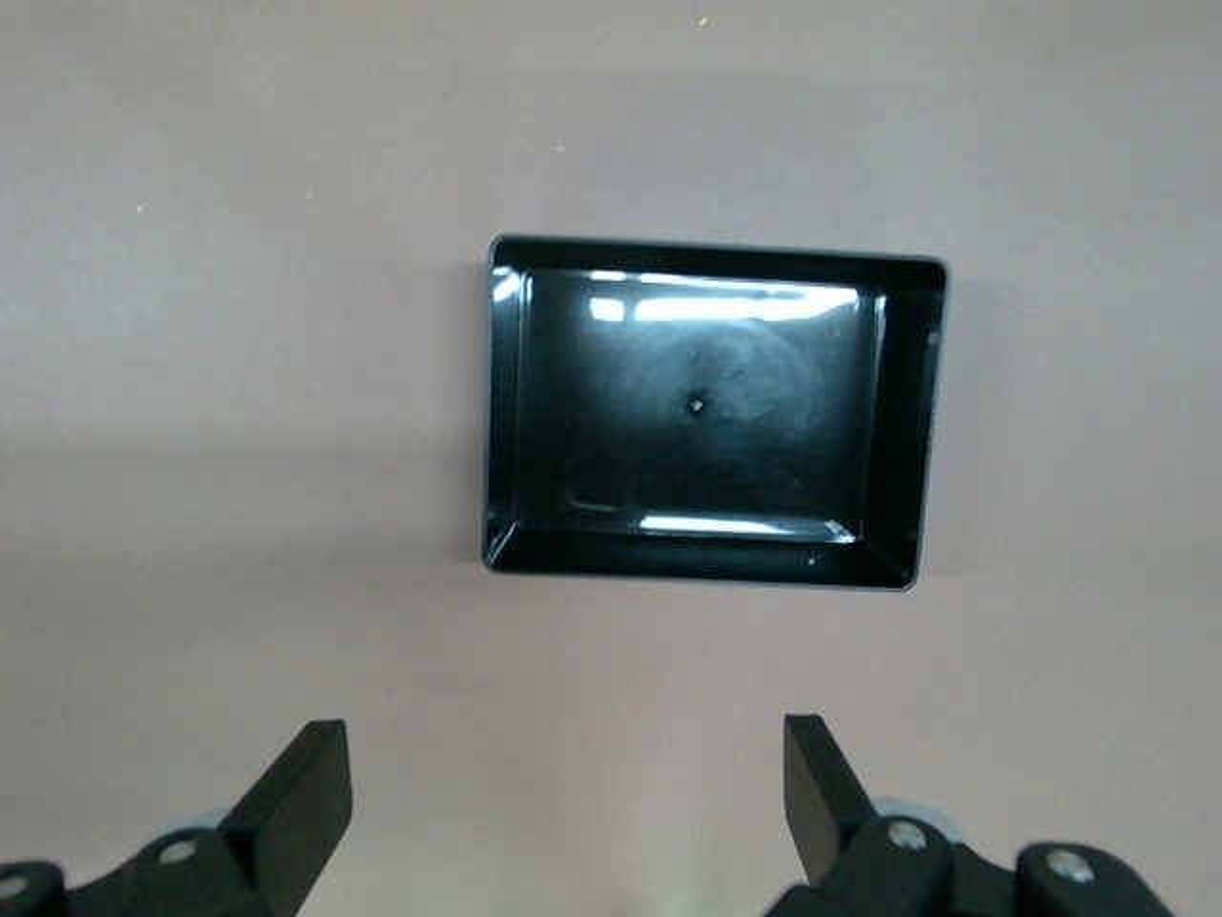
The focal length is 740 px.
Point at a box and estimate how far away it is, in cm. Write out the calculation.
Position in the image: (711, 411)
Endpoints: (488, 402), (931, 427)
Size in pixels = √((931 - 488)² + (427 - 402)²) = 444 px
Real size ≈ 34.0 cm
Distance from the camera = focal length · real size / size in pixels = 740 · 34.0 / 444 = 56.7 cm
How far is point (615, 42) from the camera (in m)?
0.581
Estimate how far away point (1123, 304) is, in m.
0.608
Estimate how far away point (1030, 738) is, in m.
0.662
